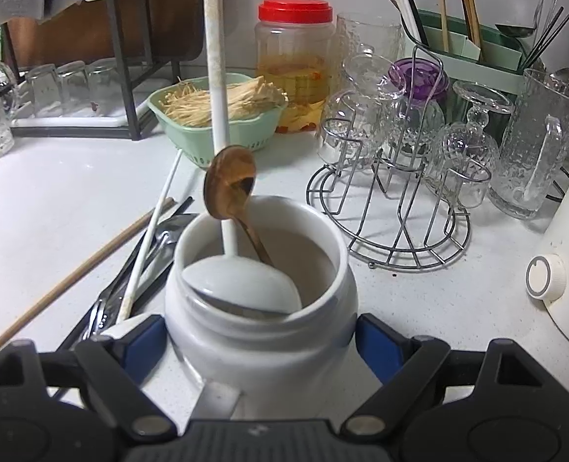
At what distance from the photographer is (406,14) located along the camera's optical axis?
1.105ft

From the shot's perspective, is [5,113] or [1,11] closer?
[1,11]

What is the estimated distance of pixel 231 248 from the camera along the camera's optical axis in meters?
0.129

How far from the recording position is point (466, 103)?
0.295m

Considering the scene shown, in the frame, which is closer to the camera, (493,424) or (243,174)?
(493,424)

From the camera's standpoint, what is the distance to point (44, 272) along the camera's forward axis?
274mm

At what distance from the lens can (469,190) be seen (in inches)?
12.86

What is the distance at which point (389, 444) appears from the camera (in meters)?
0.054

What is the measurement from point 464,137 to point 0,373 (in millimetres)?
355

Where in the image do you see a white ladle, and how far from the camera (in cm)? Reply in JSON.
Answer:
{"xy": [242, 291], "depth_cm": 11.2}

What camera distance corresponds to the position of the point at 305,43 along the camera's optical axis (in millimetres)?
391

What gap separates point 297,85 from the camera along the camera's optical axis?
41.8 cm

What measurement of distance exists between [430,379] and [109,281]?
267 millimetres

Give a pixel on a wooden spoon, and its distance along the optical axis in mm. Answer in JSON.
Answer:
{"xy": [230, 182], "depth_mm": 127}

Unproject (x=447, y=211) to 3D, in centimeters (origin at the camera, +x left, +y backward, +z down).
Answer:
(-17.0, -35.4, -2.0)

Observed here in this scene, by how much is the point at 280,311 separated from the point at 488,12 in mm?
508

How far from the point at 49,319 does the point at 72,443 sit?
250 mm

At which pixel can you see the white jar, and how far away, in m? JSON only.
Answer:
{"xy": [261, 317], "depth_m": 0.109}

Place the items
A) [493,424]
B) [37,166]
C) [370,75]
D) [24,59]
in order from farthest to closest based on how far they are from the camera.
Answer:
[24,59]
[37,166]
[370,75]
[493,424]

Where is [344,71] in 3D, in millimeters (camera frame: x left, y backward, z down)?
(-58, -311, -147)
